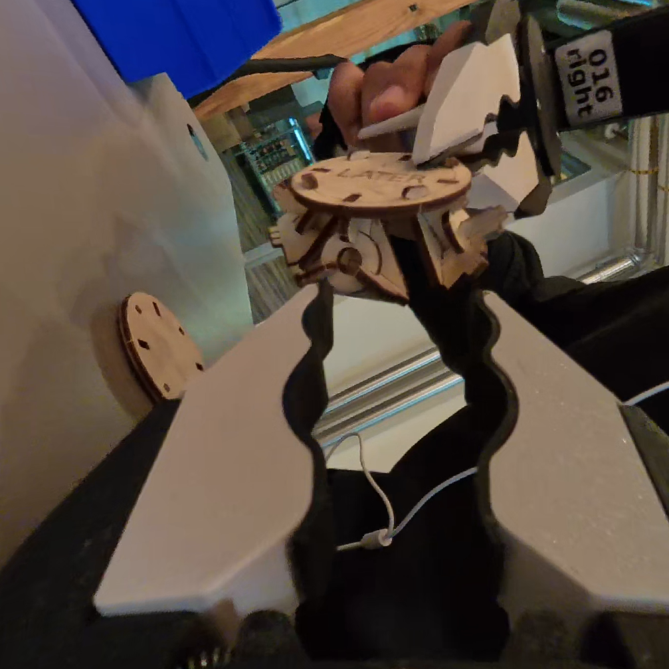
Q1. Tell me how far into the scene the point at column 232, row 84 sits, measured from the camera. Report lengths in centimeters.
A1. 265.8 centimeters

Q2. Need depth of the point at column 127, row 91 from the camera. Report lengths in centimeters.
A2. 35.7 centimeters

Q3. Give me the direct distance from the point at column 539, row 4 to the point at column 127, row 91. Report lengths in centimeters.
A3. 398.3 centimeters

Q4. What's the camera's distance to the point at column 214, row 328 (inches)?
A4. 11.5 inches

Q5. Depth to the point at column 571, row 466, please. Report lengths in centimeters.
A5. 7.6 centimeters

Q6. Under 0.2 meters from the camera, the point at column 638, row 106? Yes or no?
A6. no

